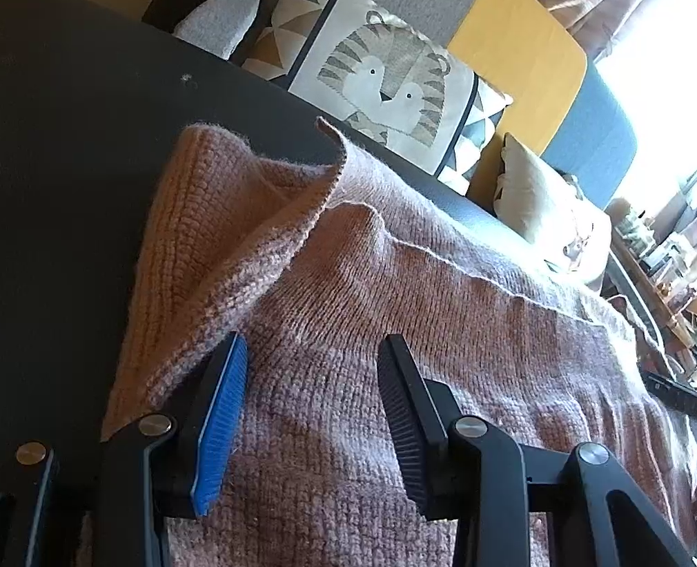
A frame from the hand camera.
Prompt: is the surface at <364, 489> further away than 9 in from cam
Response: no

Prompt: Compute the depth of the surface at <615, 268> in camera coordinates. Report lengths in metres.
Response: 1.100

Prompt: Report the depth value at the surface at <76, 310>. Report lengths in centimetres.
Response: 11.4

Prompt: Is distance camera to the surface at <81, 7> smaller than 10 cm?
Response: no

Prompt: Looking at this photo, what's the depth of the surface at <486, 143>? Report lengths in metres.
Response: 0.831

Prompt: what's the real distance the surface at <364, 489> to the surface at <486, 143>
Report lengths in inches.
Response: 33.1

